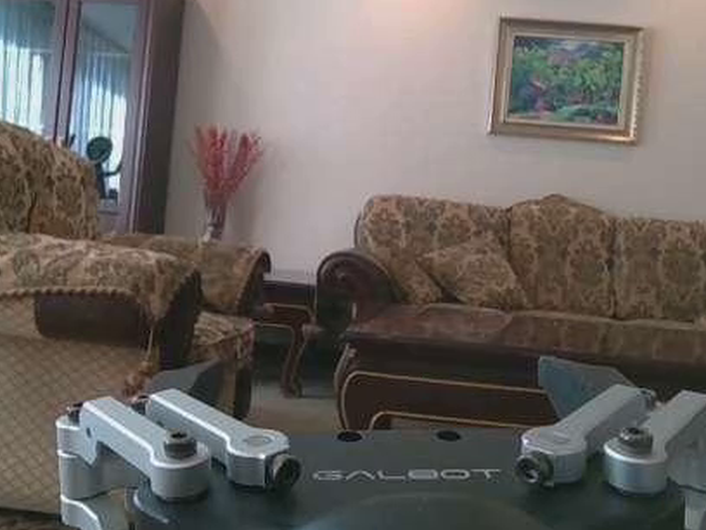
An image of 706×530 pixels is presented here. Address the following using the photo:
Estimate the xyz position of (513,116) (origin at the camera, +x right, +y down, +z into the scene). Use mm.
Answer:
(870, -804, 3654)

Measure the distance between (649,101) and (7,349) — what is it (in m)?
3.304

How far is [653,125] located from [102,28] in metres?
2.946

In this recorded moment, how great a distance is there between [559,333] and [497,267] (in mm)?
1335

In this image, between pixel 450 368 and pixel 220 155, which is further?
pixel 220 155

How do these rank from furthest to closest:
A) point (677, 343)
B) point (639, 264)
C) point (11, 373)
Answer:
1. point (639, 264)
2. point (677, 343)
3. point (11, 373)

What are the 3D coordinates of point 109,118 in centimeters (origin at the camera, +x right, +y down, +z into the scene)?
(-125.8, -75.8, 347.2)

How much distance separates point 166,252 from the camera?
2.378 meters

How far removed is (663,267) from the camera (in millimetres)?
3289

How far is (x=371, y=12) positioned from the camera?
12.141 feet

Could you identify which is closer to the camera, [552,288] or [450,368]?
[450,368]

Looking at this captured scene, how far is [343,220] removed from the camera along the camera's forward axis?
3750mm

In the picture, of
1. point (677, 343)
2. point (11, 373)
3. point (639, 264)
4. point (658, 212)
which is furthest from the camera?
point (658, 212)

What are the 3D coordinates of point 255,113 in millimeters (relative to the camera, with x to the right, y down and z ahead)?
(-546, -850, 3772)

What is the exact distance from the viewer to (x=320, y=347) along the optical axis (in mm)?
3052

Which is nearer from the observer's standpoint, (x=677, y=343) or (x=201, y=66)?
(x=677, y=343)

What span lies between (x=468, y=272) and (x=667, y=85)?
5.193 feet

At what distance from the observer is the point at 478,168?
3684 millimetres

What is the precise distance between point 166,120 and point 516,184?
6.368 ft

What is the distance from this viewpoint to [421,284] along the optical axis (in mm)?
2987

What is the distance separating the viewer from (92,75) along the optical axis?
346.3 cm

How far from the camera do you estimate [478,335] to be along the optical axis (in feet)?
5.805

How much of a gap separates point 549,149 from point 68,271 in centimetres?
285.7
